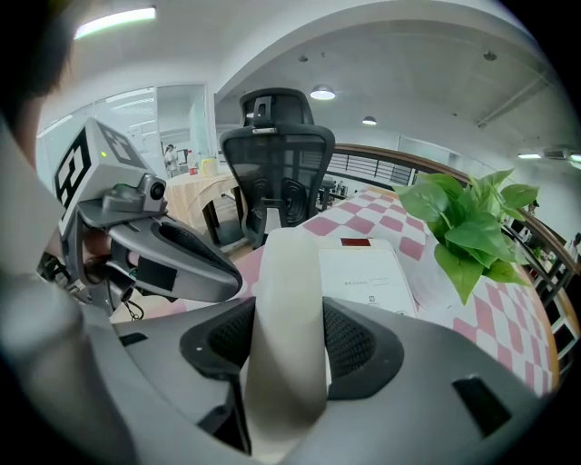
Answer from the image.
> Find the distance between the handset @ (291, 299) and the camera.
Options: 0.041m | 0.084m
0.084m
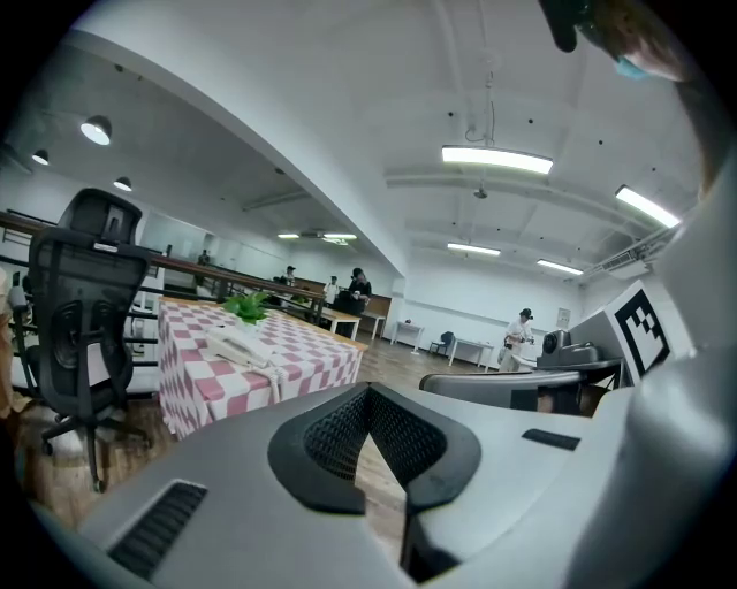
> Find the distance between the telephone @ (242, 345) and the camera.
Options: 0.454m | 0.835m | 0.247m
0.454m
